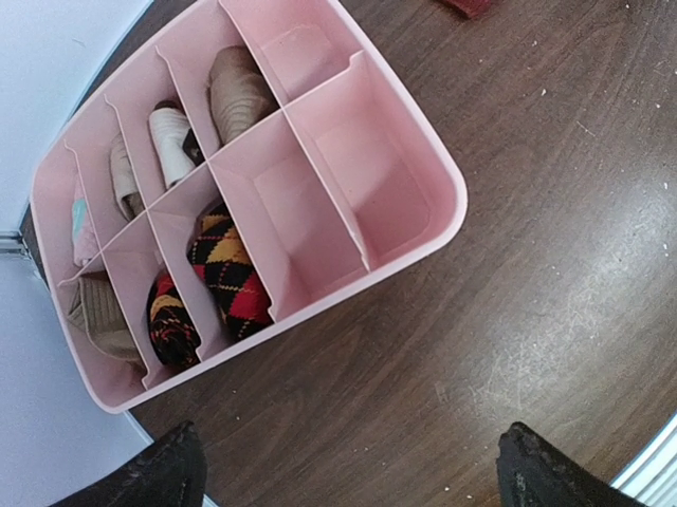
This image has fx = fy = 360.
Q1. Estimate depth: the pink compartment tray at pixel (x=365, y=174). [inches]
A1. 10.0 inches

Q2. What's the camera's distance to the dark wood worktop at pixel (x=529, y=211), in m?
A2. 0.237 metres

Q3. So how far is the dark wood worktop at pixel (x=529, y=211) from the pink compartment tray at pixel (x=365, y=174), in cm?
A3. 12.5 centimetres

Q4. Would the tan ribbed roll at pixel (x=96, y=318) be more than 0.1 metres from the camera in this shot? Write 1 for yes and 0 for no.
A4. 1

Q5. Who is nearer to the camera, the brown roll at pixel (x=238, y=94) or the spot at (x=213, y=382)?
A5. the brown roll at pixel (x=238, y=94)

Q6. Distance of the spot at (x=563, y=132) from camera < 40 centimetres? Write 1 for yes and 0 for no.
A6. 1

